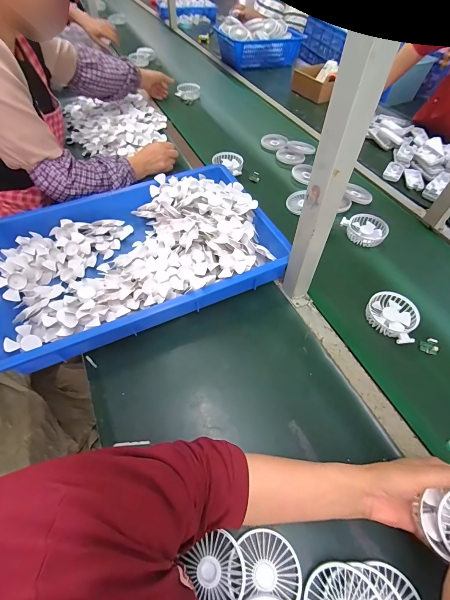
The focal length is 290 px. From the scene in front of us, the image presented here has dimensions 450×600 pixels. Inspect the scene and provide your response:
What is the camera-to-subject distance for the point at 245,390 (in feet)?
1.660

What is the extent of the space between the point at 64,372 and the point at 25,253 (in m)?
0.605

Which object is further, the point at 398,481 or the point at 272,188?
the point at 272,188

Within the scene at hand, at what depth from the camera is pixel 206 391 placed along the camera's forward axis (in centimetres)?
50.0

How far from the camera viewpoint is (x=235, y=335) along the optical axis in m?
0.557

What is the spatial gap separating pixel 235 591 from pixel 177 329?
37.4 cm

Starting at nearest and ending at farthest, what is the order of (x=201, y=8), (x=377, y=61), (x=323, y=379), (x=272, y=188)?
(x=377, y=61)
(x=323, y=379)
(x=272, y=188)
(x=201, y=8)

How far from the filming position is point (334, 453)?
17.22 inches

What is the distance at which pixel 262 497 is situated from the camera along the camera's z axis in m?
0.352

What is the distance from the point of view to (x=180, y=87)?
1.158 m

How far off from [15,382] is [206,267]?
34.89 inches

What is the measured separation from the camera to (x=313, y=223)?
44.5 centimetres

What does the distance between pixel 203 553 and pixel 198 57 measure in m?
1.862

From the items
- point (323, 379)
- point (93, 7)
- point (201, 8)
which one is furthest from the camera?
point (201, 8)

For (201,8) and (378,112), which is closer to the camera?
(378,112)

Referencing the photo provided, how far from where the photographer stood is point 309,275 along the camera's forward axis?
554 mm

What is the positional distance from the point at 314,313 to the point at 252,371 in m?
0.168

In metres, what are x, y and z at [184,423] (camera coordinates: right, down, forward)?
(-0.065, 0.200, 0.471)

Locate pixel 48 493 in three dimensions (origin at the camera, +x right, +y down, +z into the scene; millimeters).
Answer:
(-102, 112, 169)

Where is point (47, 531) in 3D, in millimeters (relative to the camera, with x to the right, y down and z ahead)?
(-95, 124, 156)

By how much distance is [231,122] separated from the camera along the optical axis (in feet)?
3.440

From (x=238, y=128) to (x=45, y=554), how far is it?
3.760 feet
